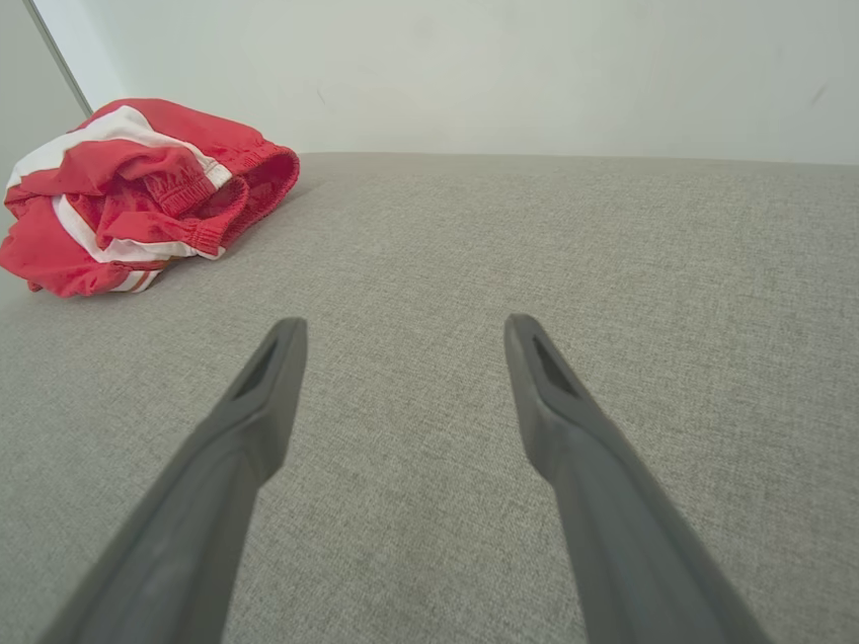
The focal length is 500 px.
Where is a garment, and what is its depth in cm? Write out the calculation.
Position in the image: (139, 193)
Endpoints: (15, 274), (248, 126)
Size in pixels = sqrt((248 - 15)^2 + (274 - 126)^2) = 276 px
Physical size ≈ 20.7 cm
Distance = focal length * physical size / size in pixels = 500 * 20.7 / 276 = 37.5 cm
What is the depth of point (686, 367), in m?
0.184
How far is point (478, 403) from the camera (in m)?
0.193
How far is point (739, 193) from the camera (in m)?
0.285
